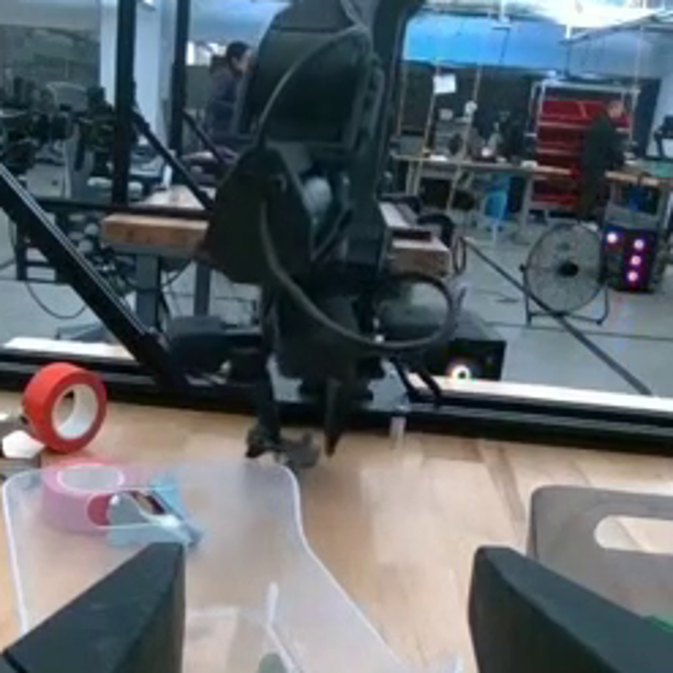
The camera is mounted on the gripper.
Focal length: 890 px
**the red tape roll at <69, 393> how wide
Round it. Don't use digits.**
six centimetres

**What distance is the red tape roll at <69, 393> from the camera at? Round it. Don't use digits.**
sixty-nine centimetres

